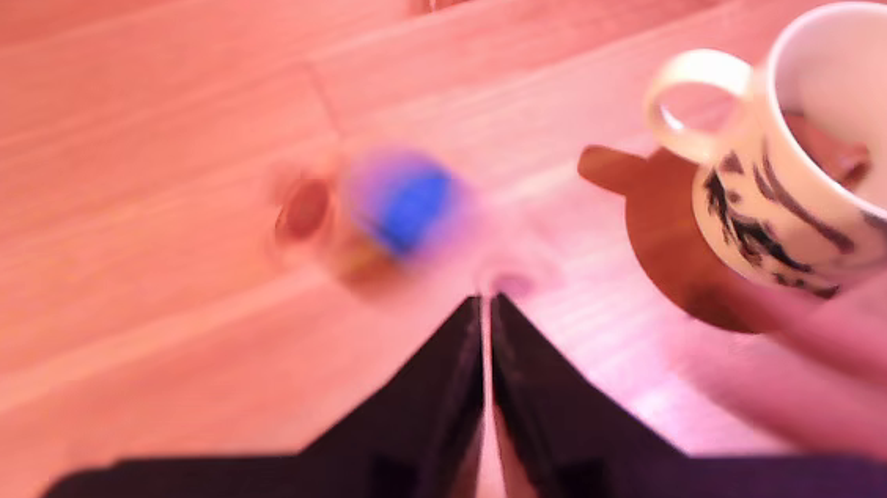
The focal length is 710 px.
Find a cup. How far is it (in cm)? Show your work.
Pixel: (758, 209)
Opposite edges: (784, 30), (867, 276)
Apparent size = sqrt((867 - 784)^2 + (276 - 30)^2) = 260 px
Physical size ≈ 8.7 cm
Distance from the camera = focal length * physical size / apparent size = 710 * 8.7 / 260 = 23.8 cm
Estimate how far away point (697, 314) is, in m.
0.271
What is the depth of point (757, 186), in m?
0.234
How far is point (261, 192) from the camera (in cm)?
28.0
